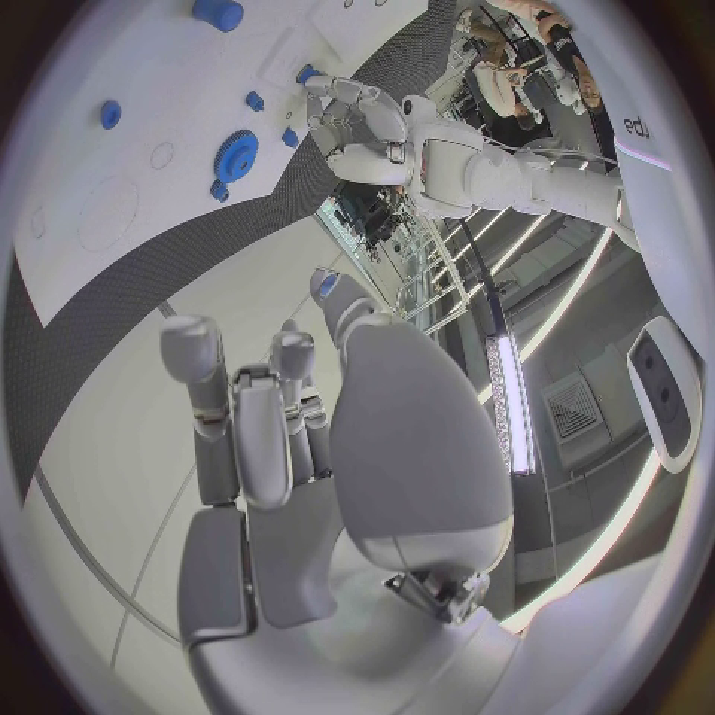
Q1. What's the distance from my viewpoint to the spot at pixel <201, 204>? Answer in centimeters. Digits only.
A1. 20.1

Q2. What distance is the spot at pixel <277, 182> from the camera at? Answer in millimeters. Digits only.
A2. 332

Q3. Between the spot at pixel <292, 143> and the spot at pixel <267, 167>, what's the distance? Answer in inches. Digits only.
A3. 2.5

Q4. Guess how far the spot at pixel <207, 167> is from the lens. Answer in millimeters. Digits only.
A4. 159

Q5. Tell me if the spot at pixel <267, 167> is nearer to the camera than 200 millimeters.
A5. nope

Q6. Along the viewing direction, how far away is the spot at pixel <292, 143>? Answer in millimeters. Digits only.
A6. 230

